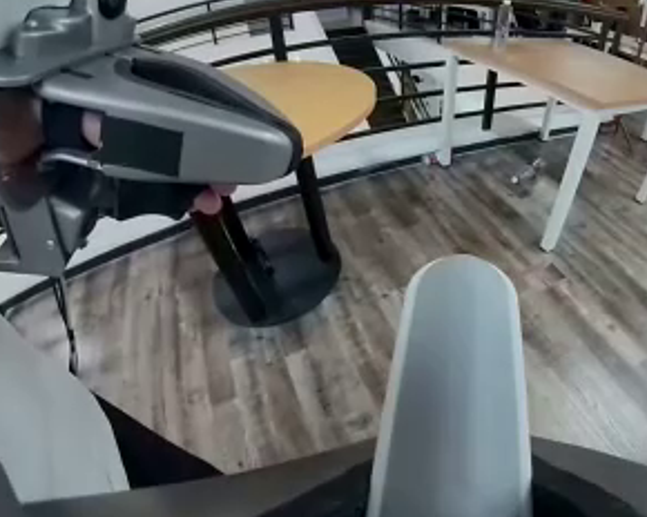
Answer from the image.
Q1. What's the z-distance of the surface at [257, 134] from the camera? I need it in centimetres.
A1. 14.5 cm

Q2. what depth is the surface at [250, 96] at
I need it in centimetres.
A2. 15.8 cm

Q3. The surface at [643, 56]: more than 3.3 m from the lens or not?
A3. No

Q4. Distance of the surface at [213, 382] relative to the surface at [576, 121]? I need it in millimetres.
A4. 2920 mm

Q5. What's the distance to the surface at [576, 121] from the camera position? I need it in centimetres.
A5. 203.3 cm

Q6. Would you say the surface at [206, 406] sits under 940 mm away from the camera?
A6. No

